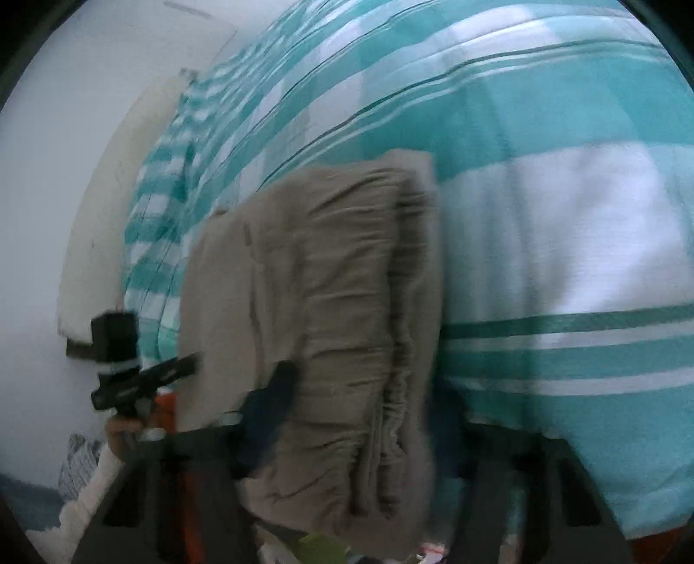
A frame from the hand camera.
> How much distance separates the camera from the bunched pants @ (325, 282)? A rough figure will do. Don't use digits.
Eleven centimetres.
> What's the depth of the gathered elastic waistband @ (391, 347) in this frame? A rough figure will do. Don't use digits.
Ten centimetres.
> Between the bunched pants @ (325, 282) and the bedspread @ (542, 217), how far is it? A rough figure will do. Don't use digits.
Nine centimetres.
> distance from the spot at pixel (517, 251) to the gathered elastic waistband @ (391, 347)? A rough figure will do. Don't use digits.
Six centimetres.
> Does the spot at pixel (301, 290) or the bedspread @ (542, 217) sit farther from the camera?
The spot at pixel (301, 290).
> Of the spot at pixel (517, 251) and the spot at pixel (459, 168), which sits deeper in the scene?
The spot at pixel (459, 168).
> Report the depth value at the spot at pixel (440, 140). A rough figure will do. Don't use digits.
Eleven centimetres.
